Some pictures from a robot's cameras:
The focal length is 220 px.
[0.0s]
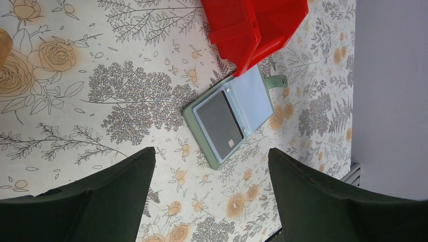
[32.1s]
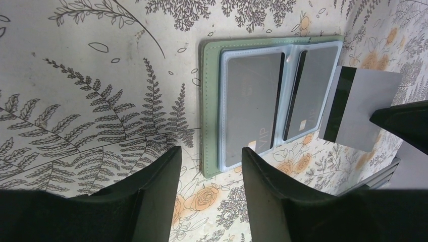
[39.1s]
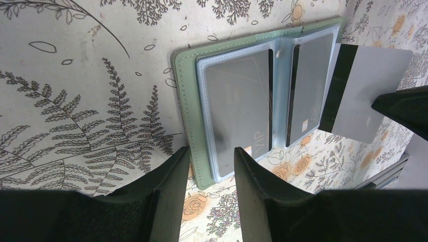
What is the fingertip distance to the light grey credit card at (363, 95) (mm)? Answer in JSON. {"estimate_mm": 142}
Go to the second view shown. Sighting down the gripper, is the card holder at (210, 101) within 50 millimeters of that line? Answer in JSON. {"estimate": true}
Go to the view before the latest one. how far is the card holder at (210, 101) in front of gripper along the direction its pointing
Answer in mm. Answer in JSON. {"estimate_mm": 26}
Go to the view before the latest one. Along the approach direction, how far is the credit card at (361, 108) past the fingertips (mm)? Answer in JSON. {"estimate_mm": 68}
